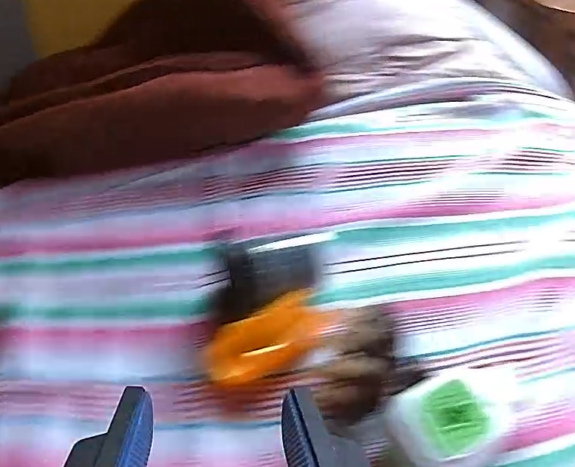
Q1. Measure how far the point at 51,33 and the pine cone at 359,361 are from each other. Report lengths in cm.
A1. 87.2cm.

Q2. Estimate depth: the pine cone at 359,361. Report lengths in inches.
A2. 8.4in.

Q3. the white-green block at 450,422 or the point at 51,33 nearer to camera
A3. The white-green block at 450,422.

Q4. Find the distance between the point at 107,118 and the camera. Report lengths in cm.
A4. 37.5cm.

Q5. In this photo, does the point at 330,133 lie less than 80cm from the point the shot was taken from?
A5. Yes.

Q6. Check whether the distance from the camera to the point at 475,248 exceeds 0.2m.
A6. Yes.

